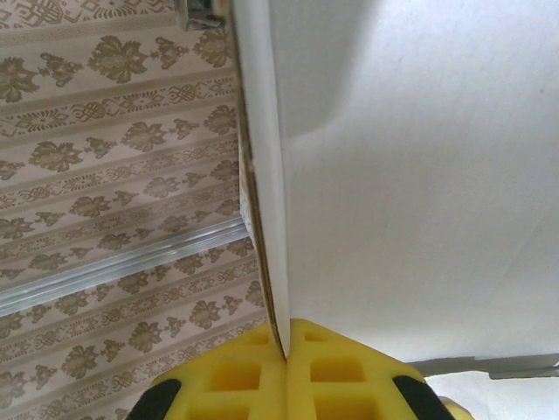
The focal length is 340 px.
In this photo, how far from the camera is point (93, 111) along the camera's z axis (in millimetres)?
489

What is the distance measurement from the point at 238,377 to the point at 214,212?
0.772 metres

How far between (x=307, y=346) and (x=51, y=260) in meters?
0.821

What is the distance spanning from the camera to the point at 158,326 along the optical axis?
76.3cm

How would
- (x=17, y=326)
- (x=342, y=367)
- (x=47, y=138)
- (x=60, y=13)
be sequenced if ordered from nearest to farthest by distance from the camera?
1. (x=342, y=367)
2. (x=60, y=13)
3. (x=47, y=138)
4. (x=17, y=326)

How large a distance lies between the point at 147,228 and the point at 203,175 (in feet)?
0.647

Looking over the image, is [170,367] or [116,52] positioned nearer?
[116,52]

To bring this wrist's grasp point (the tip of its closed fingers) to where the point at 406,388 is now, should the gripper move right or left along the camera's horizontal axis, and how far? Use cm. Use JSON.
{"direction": "right", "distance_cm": 2.1}

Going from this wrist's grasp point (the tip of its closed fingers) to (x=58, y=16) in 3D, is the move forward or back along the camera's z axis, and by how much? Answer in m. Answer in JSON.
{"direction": "forward", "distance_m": 0.286}

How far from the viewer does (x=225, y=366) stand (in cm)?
7.1

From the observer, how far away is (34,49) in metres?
0.397

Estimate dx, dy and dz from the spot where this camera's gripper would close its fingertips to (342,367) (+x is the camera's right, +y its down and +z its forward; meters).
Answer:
(0.012, -0.002, -0.022)

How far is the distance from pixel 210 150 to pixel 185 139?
2.26 inches

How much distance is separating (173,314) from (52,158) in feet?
1.384

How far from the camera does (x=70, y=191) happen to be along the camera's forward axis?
0.594 m

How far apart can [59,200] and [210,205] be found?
0.300m

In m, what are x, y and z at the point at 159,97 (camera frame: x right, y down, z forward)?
(-0.185, -0.169, 0.513)

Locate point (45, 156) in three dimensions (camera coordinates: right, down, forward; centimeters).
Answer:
(-36.2, -8.2, 51.7)

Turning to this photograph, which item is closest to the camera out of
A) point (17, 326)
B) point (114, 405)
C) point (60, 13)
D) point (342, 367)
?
point (342, 367)

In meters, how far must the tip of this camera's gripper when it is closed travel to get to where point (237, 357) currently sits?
0.024

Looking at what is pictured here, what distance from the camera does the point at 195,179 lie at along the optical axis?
2.303 feet

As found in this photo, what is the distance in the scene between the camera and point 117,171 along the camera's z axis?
1.966ft

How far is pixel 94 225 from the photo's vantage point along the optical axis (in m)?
0.692

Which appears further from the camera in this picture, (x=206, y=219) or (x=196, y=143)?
(x=206, y=219)

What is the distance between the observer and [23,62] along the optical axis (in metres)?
0.403

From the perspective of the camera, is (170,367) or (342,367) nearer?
(342,367)

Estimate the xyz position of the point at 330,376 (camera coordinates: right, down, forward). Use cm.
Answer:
(1.0, 3.6, 7.3)
